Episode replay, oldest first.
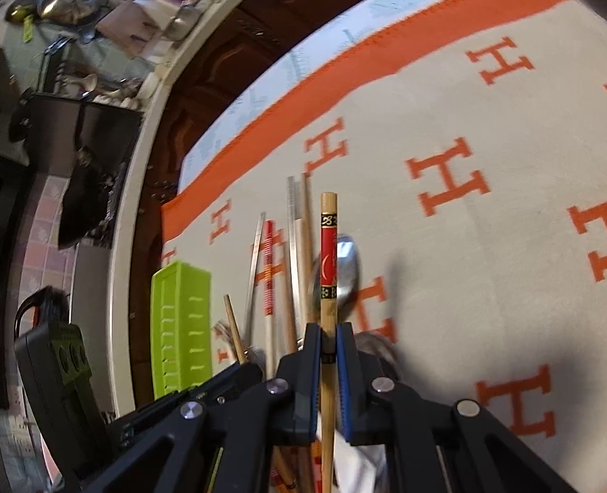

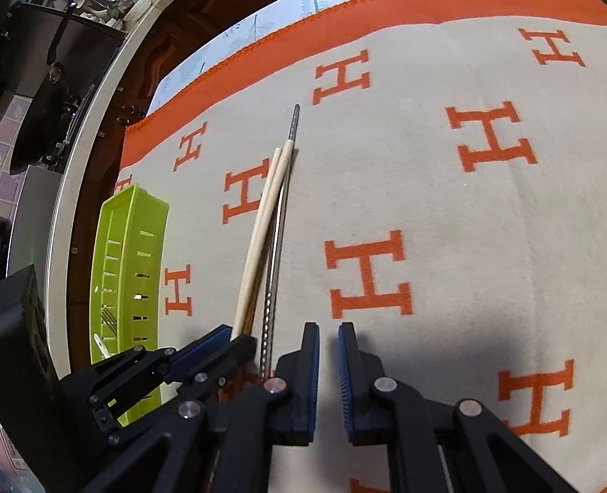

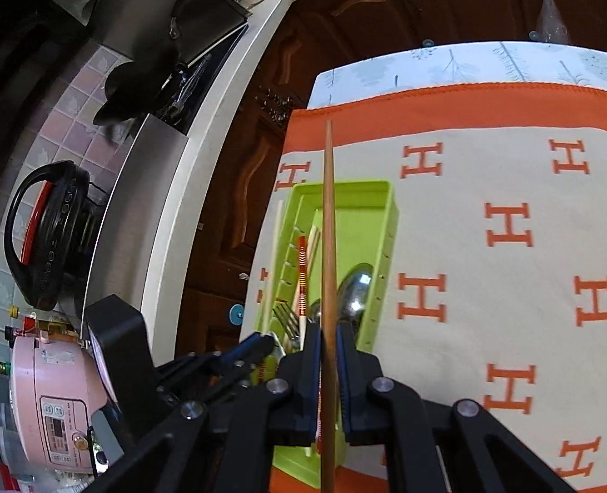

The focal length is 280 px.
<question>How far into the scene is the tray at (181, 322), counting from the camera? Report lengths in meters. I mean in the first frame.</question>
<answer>Roughly 0.288 meters.</answer>
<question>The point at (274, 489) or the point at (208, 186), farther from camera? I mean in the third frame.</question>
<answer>The point at (208, 186) is deeper.</answer>
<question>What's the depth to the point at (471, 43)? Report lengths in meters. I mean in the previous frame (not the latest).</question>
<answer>I'd say 0.133 meters.</answer>
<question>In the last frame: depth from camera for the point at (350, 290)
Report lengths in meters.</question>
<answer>Its depth is about 0.264 meters.</answer>
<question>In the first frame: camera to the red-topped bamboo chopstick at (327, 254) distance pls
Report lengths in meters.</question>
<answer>I'd say 0.118 meters.</answer>
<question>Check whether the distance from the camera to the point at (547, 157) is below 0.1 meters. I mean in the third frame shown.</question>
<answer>no</answer>
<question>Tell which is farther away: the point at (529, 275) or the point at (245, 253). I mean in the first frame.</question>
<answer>The point at (245, 253) sits farther back.</answer>
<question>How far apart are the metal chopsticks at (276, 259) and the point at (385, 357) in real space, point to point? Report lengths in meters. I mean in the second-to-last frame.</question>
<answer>Somewhere around 0.091 meters.</answer>
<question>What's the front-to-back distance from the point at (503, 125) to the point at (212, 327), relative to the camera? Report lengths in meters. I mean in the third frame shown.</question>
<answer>Close to 0.188 meters.</answer>
